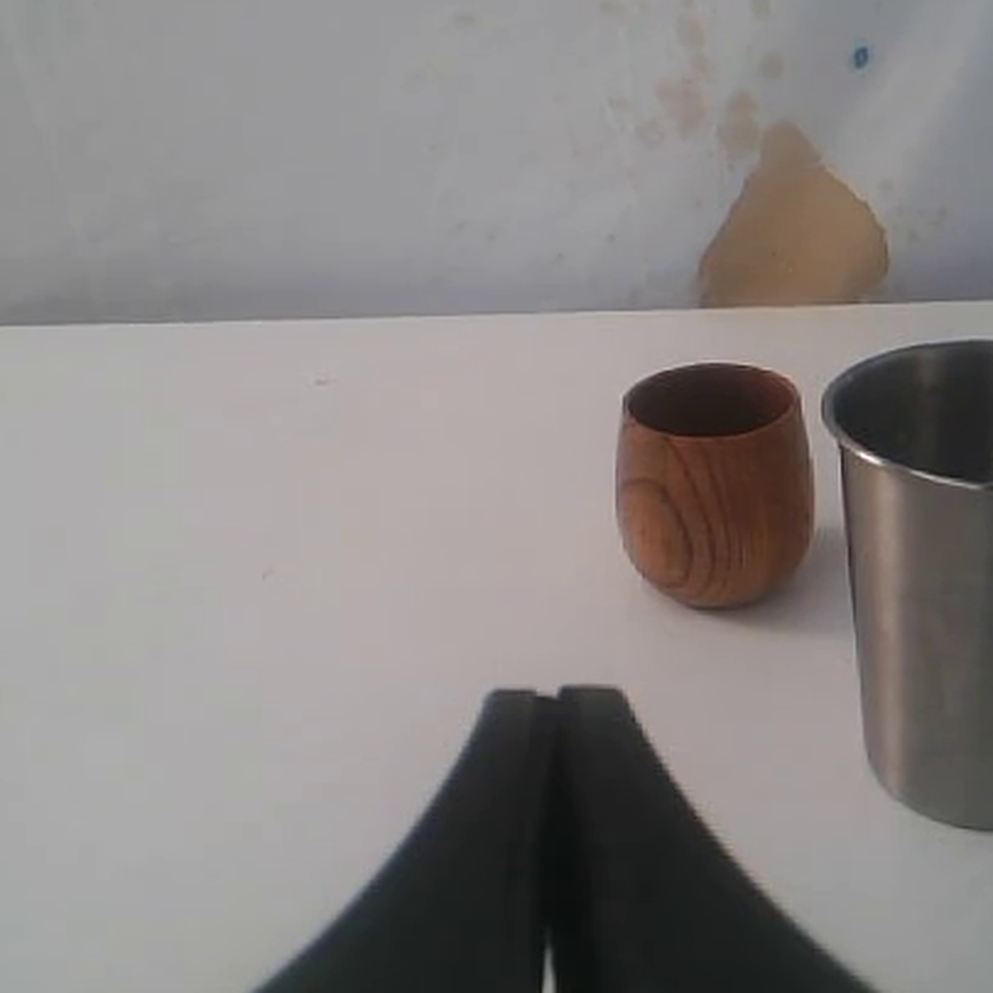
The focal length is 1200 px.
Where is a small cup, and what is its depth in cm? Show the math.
Pixel: (714, 481)
Endpoints: (714, 364), (714, 606)
Apparent size = 606 - 364 = 242 px
Physical size ~ 8.7 cm
Depth = focal length * physical size / apparent size = 1200 * 8.7 / 242 = 43.1 cm
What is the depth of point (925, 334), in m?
0.671
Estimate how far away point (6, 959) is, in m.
0.331
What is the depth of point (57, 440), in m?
0.623
